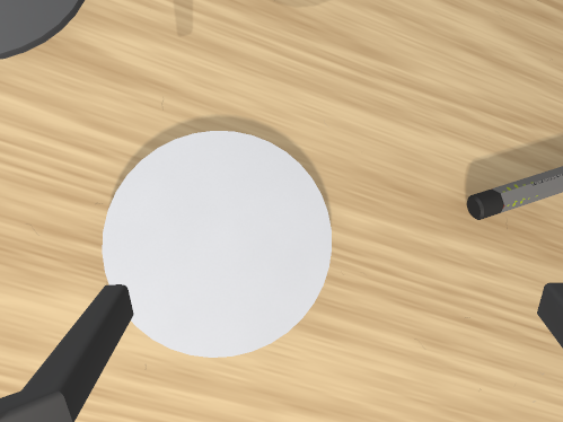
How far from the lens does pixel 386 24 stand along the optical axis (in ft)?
0.604

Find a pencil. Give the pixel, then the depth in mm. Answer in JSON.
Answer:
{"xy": [561, 179], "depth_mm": 178}

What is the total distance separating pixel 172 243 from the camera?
0.161 metres

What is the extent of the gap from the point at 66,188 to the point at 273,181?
7.6 centimetres

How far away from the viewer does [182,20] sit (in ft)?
0.565

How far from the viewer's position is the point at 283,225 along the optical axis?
0.167 metres

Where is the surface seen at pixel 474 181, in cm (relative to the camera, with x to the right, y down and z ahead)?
(8.5, -1.3, 18.3)

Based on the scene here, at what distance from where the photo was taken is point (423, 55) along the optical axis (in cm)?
18.5

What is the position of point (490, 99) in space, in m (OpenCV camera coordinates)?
(0.095, -0.051, 0.188)

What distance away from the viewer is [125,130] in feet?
0.544

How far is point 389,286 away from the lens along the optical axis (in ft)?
0.572

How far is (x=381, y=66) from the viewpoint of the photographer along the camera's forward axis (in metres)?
0.182

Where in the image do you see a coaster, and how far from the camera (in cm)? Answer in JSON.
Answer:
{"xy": [218, 243], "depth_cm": 16.3}

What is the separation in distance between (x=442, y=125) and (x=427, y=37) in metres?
0.041
